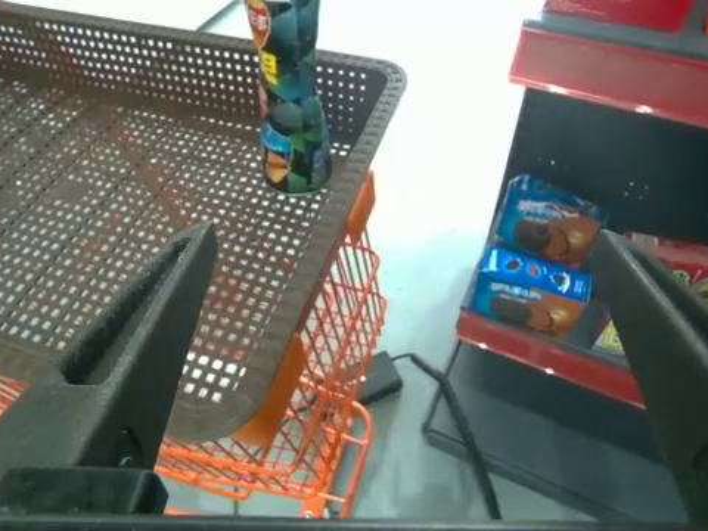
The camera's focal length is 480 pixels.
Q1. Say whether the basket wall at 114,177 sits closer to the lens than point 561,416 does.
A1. yes

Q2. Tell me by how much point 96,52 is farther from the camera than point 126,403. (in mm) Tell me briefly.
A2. I'd say 434 mm.

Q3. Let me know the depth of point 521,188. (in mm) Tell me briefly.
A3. Approximately 704 mm.

